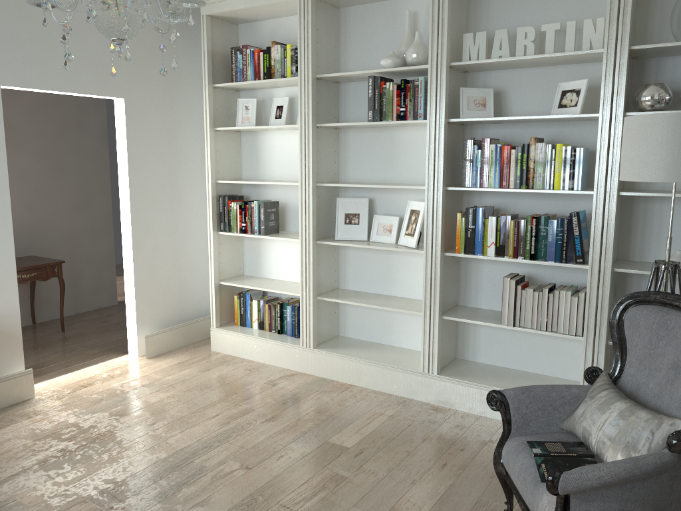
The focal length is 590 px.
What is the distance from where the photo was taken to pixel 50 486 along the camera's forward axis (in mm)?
2841

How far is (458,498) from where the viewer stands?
275cm

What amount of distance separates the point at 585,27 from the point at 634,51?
0.99 feet

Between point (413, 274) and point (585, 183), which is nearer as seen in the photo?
point (585, 183)

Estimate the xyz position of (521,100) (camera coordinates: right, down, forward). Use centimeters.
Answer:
(112, -96, 363)

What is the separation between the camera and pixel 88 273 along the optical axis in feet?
19.9

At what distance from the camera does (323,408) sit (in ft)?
12.2

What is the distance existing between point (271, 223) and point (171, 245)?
36.8 inches

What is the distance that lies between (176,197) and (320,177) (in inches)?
54.8

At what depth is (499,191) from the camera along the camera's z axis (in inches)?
149

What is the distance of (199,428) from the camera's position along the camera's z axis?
11.3ft

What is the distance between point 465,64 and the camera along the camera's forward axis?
3481 millimetres

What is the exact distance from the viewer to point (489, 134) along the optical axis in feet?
12.4

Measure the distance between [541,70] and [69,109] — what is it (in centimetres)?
445

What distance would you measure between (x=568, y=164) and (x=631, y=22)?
2.48ft

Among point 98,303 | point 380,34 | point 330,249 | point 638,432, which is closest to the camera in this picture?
point 638,432

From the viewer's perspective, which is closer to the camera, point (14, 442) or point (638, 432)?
point (638, 432)

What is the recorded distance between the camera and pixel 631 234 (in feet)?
11.1

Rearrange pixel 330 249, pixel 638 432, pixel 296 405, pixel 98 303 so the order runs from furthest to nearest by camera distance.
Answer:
pixel 98 303, pixel 330 249, pixel 296 405, pixel 638 432

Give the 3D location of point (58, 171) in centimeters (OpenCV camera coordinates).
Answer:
(-273, -81, 571)

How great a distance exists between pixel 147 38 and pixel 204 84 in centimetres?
55

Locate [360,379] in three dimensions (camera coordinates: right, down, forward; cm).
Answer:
(14, 86, 409)

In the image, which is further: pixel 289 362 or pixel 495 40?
pixel 289 362
